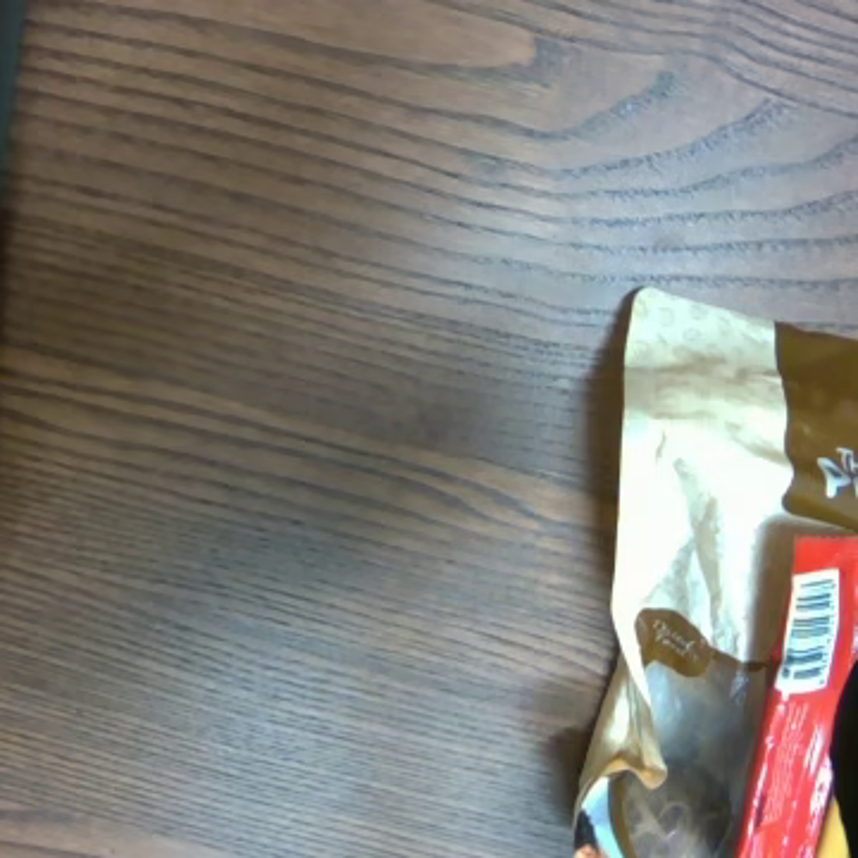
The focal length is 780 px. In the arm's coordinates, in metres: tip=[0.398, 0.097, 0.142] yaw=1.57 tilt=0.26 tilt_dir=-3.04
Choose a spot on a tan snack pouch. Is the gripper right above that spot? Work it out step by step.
Tan snack pouch: pixel (801, 430)
Spot straight below the gripper: (394, 444)
Gap right in the picture: about 0.115 m
Gap up in the picture: about 0.011 m
Picture right, in the arm's axes = (cos(yaw), sin(yaw)) = (cos(1.57), sin(1.57)) = (0.001, 1.000)
Picture up, in the arm's axes = (-sin(yaw), cos(yaw)) = (-1.000, 0.001)
Move = gap right * picture right + gap up * picture up = 0.115 * (0.001, 1.000) + 0.011 * (-1.000, 0.001) = (-0.011, 0.115) m
Goal = tip + move = (0.398, 0.097) + (-0.011, 0.115) = (0.387, 0.212) m
Length of the move = sqrt((-0.011)^2 + 0.115^2) = 0.116 m
Lined up (within 0.02 m)? 0.116 >= 0.02, so no
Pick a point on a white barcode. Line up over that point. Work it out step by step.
White barcode: pixel (813, 599)
Spot straight below the gripper: (394, 444)
Gap right in the picture: about 0.108 m
Gap up in the picture: about -0.027 m
Picture right, in the arm's axes = (cos(yaw), sin(yaw)) = (cos(1.57), sin(1.57)) = (0.001, 1.000)
Picture up, in the arm's axes = (-sin(yaw), cos(yaw)) = (-1.000, 0.001)
Move = gap right * picture right + gap up * picture up = 0.108 * (0.001, 1.000) + (-0.027) * (-1.000, 0.001) = (0.027, 0.108) m
Goal = tip + move = (0.398, 0.097) + (0.027, 0.108) = (0.425, 0.205) m
Length of the move = sqrt(0.027^2 + 0.108^2) = 0.111 m
Lined up before the move (within 0.02 m)? 0.111 >= 0.02, so no
